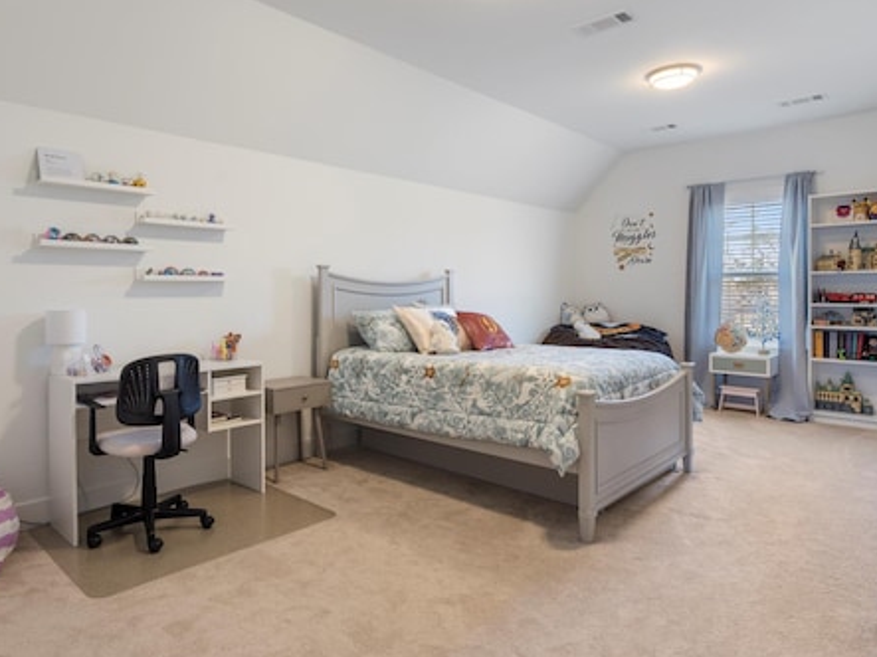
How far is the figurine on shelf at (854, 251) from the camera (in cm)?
538.9
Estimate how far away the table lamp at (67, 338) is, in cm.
308.2
